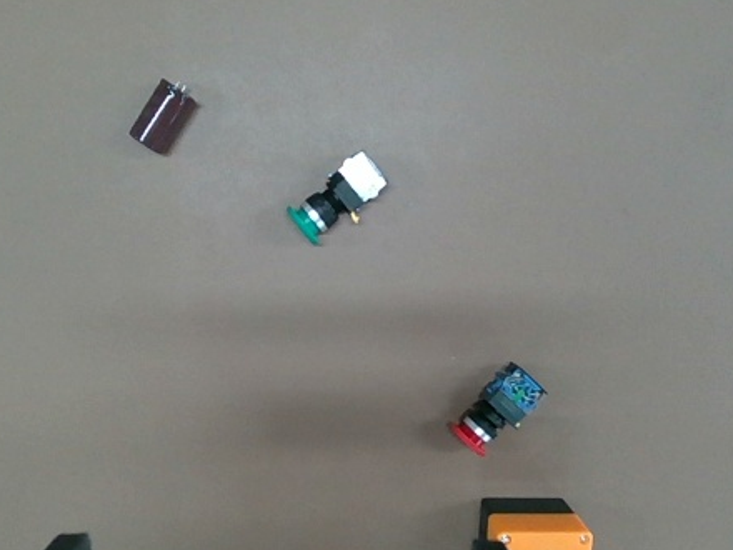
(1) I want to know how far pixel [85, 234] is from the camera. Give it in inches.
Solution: 20.9 inches
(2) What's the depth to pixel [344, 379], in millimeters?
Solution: 555 millimeters
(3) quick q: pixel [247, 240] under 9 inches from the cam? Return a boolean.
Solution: False
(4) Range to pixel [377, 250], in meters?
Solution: 0.545 meters
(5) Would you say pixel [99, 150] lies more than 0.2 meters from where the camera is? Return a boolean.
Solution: True
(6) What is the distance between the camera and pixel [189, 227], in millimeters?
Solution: 534 millimeters
